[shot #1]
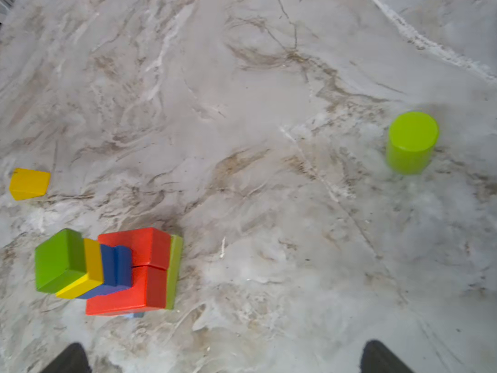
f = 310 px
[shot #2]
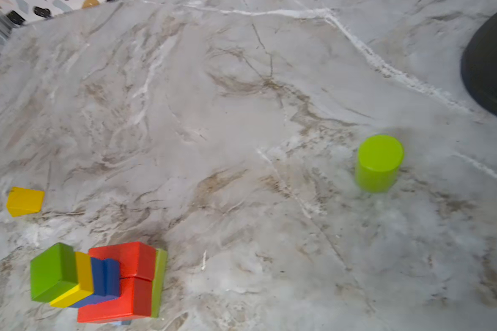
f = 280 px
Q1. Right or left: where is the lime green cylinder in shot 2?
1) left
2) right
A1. 2

